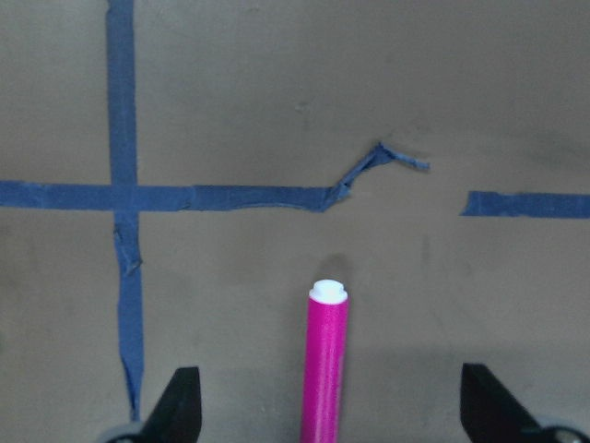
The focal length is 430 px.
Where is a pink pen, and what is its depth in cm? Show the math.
Pixel: (328, 297)
Edges: (305, 360), (342, 362)
Span in the image = sqrt((342 - 305)^2 + (362 - 360)^2) = 37 px
True span ≈ 1.5 cm
Depth = focal length * true span / span in the image = 430 * 1.5 / 37 = 17.4 cm
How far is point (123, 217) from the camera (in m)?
0.168
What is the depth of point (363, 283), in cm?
17.6
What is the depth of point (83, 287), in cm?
17.1
